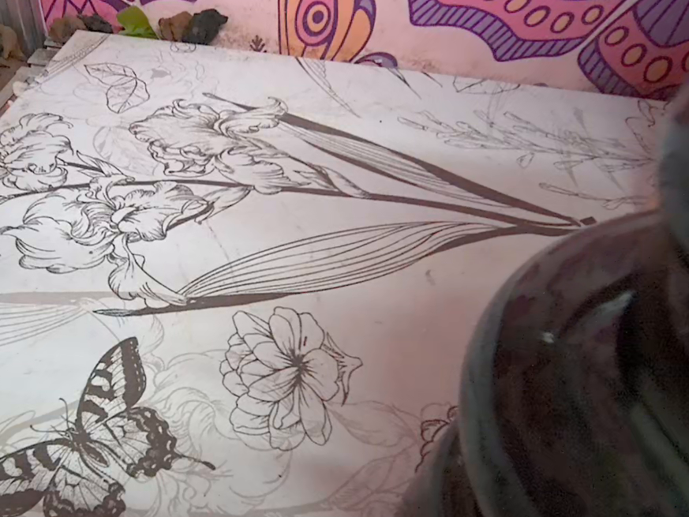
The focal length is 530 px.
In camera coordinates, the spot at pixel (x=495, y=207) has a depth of 311 mm.
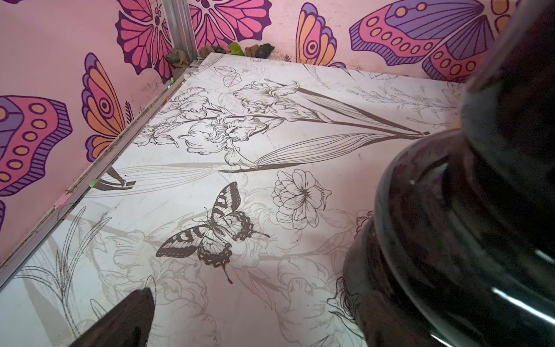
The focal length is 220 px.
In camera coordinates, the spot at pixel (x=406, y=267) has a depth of 91 mm.
